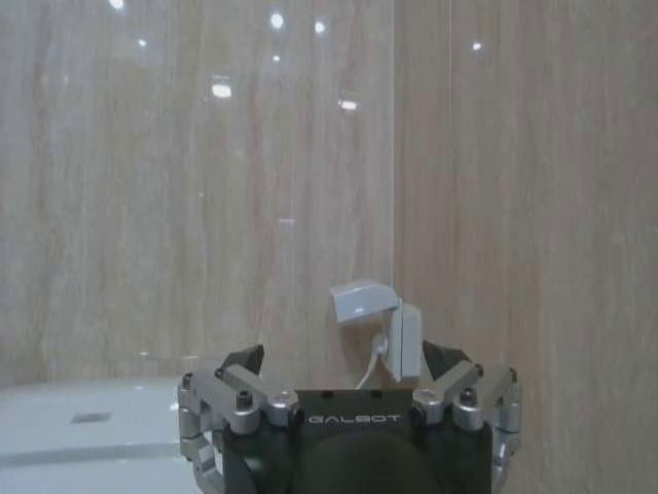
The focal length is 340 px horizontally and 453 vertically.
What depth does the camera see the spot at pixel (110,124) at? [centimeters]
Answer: Around 64.1 centimeters.
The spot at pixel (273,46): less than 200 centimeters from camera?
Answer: Yes.
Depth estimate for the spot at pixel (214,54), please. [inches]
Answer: Around 26.8 inches.
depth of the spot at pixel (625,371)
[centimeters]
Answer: Around 24.5 centimeters.
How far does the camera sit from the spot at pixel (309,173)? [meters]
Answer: Around 0.687 meters.
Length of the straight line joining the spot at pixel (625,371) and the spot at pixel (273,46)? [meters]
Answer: Around 0.690 meters.
